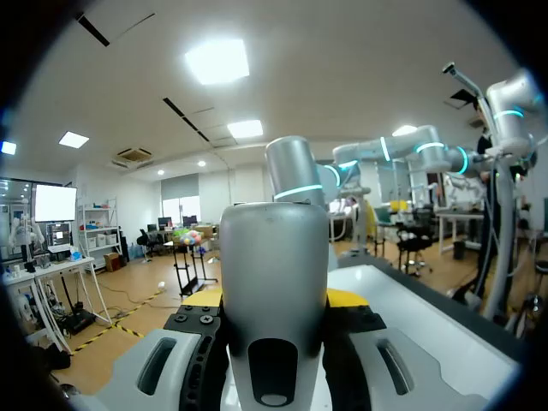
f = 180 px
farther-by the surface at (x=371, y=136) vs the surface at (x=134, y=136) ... 1.5m
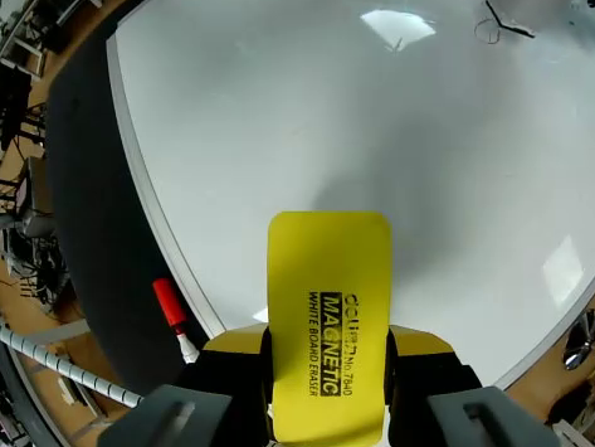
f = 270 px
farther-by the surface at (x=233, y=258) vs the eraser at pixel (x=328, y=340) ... 0.1m
